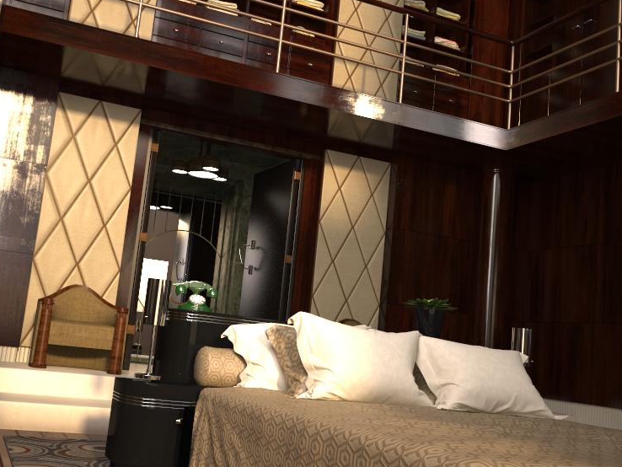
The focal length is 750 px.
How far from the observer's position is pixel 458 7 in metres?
7.03

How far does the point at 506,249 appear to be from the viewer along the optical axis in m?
6.02

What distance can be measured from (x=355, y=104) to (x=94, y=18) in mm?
1964

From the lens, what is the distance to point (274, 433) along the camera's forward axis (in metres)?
2.08

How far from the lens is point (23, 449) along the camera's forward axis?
310cm

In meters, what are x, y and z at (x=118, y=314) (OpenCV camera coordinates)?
(-1.21, 0.51, 4.65)

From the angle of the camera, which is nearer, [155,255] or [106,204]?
[106,204]

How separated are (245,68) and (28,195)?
1670 mm

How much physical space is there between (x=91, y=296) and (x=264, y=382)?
2.50m

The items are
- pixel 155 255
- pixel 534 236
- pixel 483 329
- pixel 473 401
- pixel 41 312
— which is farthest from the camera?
pixel 155 255

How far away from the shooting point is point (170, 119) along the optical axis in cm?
557

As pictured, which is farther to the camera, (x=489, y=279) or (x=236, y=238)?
(x=236, y=238)

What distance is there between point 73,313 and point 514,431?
3547mm

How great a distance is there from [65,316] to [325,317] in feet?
6.52

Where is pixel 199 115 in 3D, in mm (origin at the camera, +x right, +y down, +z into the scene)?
(-838, -888, 5563)

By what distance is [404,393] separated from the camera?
8.56 ft

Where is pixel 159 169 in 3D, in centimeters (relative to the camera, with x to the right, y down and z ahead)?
(-146, -62, 712)

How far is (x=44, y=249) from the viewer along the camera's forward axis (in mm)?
4954

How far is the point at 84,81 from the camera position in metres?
5.03

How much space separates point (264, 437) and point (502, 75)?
5.47 metres

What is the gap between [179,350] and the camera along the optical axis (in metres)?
3.06

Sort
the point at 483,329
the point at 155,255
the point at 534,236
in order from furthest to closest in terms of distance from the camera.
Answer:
1. the point at 155,255
2. the point at 534,236
3. the point at 483,329

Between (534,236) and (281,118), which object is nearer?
(281,118)
